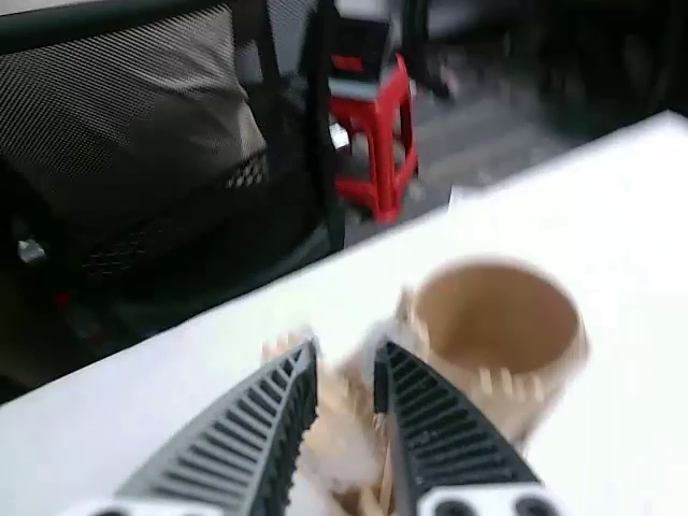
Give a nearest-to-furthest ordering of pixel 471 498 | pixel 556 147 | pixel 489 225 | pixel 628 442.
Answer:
1. pixel 471 498
2. pixel 628 442
3. pixel 489 225
4. pixel 556 147

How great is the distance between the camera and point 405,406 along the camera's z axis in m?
0.10

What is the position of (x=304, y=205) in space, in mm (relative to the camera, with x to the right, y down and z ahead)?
(-60, -82, 753)

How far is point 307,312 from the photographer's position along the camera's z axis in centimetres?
42.5

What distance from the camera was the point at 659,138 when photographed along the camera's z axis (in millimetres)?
503

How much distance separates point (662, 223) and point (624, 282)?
81 mm

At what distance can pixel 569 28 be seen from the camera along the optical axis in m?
1.79

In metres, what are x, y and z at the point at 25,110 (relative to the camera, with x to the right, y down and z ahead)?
(-0.311, -0.145, 0.474)

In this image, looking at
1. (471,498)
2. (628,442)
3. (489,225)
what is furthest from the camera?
(489,225)

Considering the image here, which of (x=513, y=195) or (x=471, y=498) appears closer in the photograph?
(x=471, y=498)

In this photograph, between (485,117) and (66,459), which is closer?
(66,459)

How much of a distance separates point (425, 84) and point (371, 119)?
62.0 cm

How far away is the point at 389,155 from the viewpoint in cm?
132.3

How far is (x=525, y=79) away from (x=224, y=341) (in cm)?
164.9

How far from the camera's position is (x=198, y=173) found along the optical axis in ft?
2.02

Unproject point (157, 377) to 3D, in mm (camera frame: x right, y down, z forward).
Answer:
(-156, 99, 407)

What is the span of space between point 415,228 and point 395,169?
948 millimetres

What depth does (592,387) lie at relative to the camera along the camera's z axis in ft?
1.14

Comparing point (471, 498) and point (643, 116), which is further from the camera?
point (643, 116)

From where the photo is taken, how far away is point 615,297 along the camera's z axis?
1.285 feet

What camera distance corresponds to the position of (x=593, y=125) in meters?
1.52

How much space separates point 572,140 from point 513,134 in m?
0.17

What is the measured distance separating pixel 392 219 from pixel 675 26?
1.03 meters
